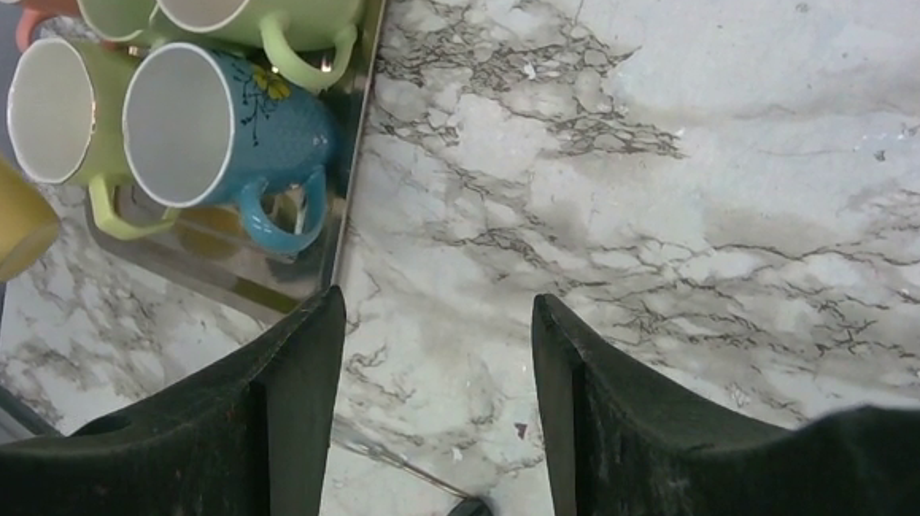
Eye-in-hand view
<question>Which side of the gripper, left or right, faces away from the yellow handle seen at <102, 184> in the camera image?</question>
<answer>Right.</answer>
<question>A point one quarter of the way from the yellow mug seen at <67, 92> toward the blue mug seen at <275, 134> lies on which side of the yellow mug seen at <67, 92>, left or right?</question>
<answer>Right.</answer>
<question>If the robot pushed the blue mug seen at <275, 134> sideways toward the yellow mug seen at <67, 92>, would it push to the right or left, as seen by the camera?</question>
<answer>Left.</answer>
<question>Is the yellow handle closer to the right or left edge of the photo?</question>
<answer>Left.</answer>
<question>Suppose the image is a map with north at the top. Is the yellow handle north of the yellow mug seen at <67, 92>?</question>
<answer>No.</answer>
